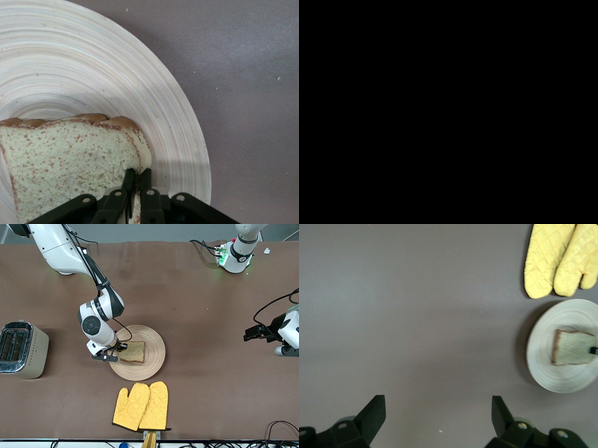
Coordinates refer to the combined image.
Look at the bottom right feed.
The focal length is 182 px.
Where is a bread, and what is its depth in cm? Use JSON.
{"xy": [572, 348], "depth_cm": 55.9}
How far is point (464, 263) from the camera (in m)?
0.490
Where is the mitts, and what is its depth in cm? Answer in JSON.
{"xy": [558, 259], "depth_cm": 52.3}
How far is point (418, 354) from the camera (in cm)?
51.1
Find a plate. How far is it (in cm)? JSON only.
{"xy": [546, 364], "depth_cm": 57.5}
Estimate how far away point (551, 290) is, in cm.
55.4
